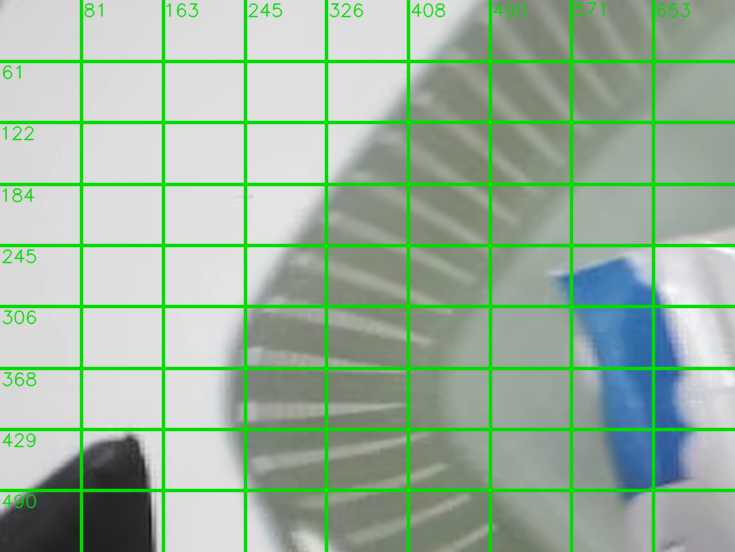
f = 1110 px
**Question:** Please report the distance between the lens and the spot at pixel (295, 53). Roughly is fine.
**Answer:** 13 inches

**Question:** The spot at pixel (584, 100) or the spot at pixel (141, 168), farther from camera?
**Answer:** The spot at pixel (141, 168)

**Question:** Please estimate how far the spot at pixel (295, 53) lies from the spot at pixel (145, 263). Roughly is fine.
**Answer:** 3 inches

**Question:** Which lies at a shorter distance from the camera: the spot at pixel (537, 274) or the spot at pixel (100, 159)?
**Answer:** The spot at pixel (537, 274)

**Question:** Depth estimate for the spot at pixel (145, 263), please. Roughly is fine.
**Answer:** 13 inches

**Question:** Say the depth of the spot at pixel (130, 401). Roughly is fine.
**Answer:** 13 inches

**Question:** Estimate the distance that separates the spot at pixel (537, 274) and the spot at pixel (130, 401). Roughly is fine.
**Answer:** 5 inches

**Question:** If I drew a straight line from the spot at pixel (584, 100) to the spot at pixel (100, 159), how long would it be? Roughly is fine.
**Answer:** 6 inches

